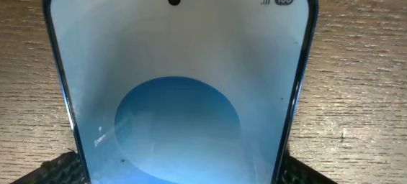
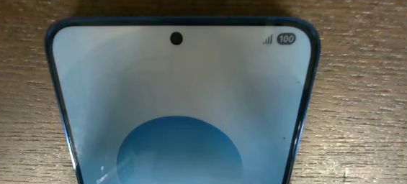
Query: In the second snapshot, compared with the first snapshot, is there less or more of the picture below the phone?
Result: less
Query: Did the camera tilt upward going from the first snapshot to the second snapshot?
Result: yes
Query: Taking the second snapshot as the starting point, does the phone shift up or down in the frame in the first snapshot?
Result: up
